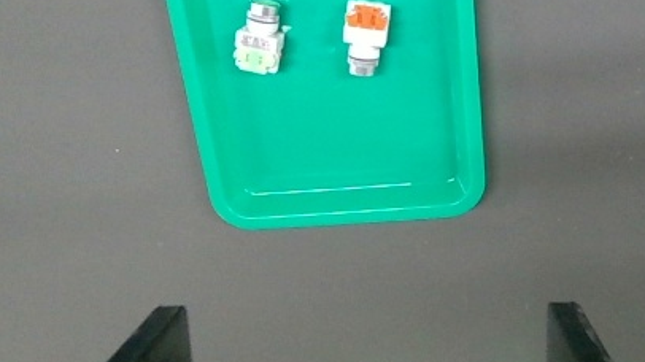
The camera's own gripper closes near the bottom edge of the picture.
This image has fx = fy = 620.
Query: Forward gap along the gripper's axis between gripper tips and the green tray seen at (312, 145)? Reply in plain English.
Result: Around 0.435 m to go.
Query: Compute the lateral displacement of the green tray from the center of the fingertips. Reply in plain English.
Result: Something like 0.085 m to the left.
